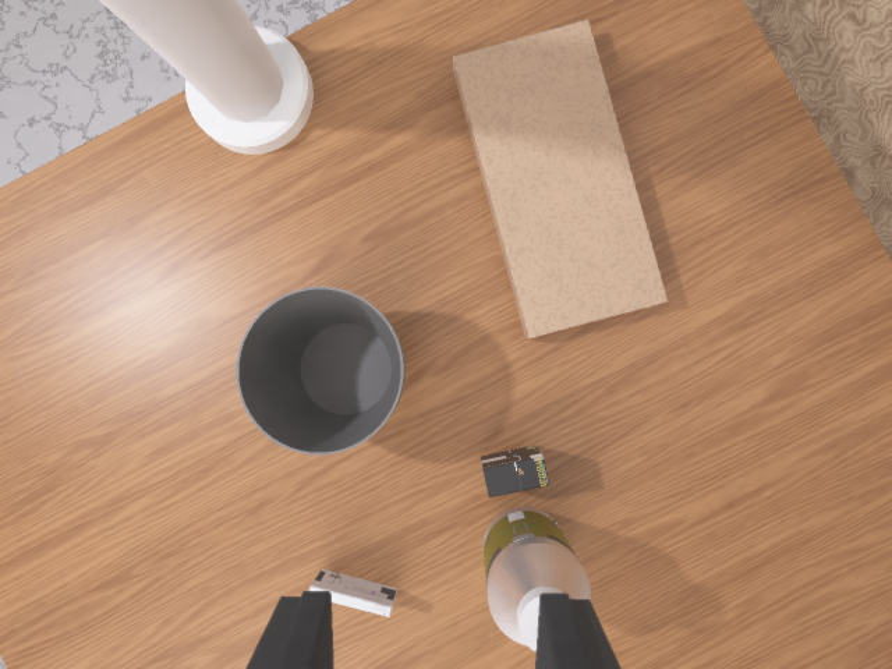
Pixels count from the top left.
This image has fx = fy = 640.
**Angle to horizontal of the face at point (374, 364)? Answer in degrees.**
0

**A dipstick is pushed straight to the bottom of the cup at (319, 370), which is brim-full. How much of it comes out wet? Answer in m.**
0.085

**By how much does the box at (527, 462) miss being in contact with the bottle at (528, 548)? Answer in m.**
0.022

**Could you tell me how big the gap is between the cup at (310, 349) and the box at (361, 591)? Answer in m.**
0.100

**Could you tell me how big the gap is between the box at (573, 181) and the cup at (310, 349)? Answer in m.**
0.088

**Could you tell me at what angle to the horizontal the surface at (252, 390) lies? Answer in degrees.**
87

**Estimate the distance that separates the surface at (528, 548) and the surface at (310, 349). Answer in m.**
0.209

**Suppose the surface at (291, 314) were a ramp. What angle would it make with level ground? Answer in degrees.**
82

